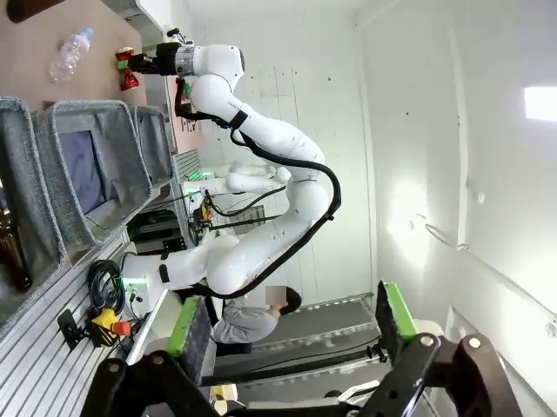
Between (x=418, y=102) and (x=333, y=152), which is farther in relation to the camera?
(x=333, y=152)

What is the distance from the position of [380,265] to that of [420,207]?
4.873ft

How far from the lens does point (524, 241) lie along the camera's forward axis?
1.450m

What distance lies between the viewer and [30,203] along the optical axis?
0.305 metres

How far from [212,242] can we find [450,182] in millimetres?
1913

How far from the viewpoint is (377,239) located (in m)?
3.918

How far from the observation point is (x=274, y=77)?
3.238 metres

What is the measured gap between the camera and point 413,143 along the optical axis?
257.4cm

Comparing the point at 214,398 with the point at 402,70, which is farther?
the point at 402,70

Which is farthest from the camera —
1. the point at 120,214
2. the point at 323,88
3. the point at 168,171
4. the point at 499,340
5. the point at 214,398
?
the point at 323,88

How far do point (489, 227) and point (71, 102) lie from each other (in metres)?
2.226

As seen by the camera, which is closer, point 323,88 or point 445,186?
point 445,186

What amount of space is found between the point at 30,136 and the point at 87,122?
0.286 m

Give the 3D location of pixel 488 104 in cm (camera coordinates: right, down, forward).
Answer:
(128.9, -66.9, 154.4)

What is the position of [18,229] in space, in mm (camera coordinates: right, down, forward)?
(-343, 21, 314)

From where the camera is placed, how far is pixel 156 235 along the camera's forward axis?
229.2 cm

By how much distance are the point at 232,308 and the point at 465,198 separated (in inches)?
81.78

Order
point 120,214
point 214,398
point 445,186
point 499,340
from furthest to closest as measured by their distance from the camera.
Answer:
point 445,186
point 499,340
point 214,398
point 120,214

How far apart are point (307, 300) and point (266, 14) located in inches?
142.74

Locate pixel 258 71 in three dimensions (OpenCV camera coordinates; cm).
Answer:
(-22.2, -155.4, 319.9)

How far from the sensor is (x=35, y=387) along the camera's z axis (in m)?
0.392

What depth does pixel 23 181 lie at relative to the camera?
0.966 ft

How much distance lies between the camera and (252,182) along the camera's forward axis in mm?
2041
